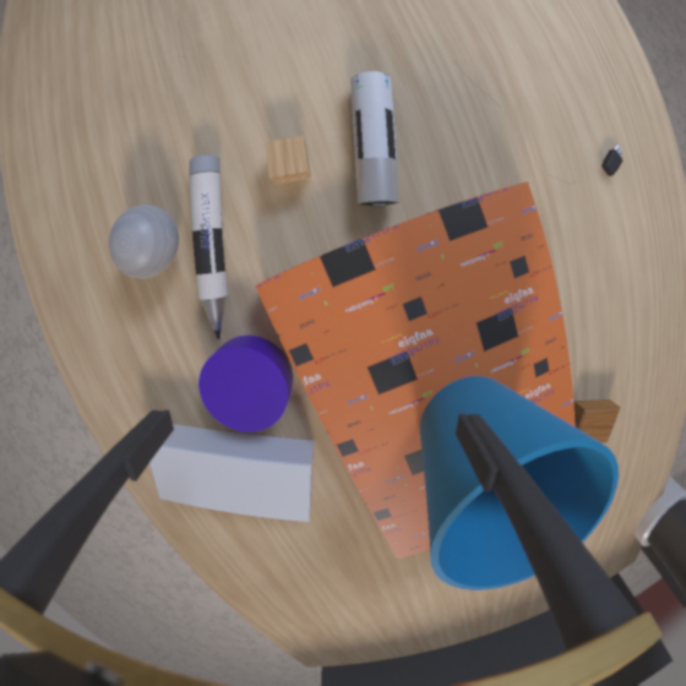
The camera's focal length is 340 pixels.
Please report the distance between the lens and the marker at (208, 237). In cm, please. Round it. about 16 cm
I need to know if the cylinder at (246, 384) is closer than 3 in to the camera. no
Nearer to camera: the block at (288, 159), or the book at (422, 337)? the block
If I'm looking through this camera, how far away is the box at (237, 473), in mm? about 187 mm
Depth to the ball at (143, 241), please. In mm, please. about 137 mm
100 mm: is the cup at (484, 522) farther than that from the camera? yes
